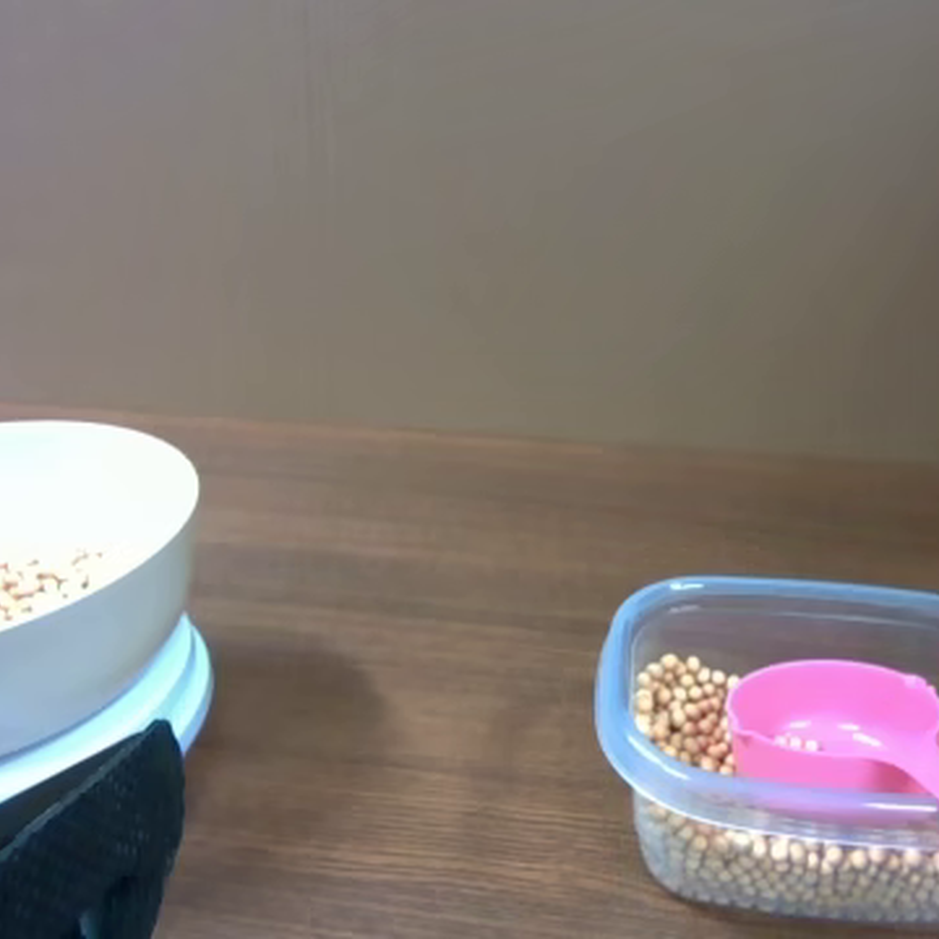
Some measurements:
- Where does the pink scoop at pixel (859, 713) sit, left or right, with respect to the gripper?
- right
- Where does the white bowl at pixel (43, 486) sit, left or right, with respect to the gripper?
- left
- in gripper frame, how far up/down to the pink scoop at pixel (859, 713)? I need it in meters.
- Move 0.145 m down.
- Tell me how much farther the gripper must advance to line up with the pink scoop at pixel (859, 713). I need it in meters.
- About 0.180 m along the axis.
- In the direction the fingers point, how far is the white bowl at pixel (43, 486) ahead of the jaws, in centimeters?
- About 25.8 cm, forward only.
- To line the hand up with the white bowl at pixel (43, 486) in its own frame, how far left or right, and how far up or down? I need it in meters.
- It's 0.243 m left and 0.089 m down.
